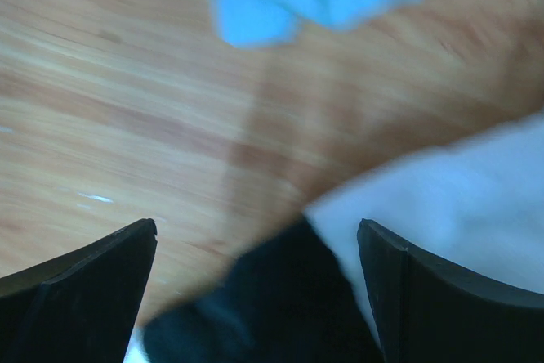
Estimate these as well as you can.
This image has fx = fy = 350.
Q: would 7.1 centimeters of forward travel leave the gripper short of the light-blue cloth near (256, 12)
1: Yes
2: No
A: 1
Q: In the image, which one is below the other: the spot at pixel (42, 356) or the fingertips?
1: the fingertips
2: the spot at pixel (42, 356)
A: 2
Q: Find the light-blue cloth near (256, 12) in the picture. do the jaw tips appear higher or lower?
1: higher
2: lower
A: 2
